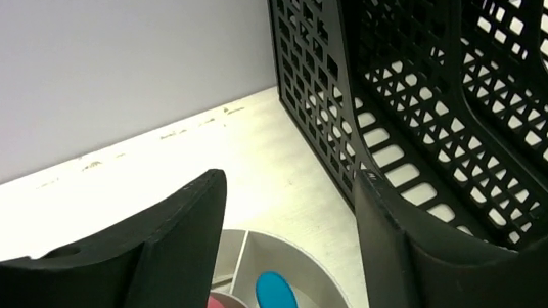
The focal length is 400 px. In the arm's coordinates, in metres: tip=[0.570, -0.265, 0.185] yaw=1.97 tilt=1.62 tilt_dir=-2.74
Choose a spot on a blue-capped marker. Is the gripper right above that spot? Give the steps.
Blue-capped marker: pixel (275, 296)
Spot straight below the gripper: (301, 281)
Offset right in the picture ≈ -0.009 m
Offset up in the picture ≈ -0.026 m
Picture right, in the arm's axes = (cos(yaw), sin(yaw)) = (cos(1.97), sin(1.97)) = (-0.389, 0.921)
Picture up, in the arm's axes = (-sin(yaw), cos(yaw)) = (-0.921, -0.389)
Move = offset right · picture right + offset up · picture up = -0.009 · (-0.389, 0.921) + (-0.026) · (-0.921, -0.389) = (0.027, 0.002) m
New position = tip + move = (0.570, -0.265) + (0.027, 0.002) = (0.597, -0.263) m
Distance to move = √(0.027² + 0.002²) = 0.027 m
Lined up (within 0.02 m)? 0.027 ≥ 0.02, so no
